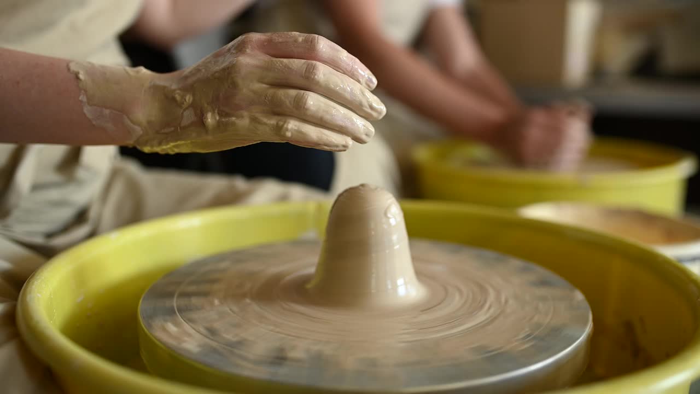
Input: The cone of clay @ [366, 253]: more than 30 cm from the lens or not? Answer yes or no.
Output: yes
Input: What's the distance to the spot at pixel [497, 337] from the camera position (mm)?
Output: 577 mm
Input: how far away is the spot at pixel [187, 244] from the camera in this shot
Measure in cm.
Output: 75 cm
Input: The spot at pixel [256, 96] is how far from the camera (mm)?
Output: 563 mm
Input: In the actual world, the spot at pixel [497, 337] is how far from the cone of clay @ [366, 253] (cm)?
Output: 10 cm
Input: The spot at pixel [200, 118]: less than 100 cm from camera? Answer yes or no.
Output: yes
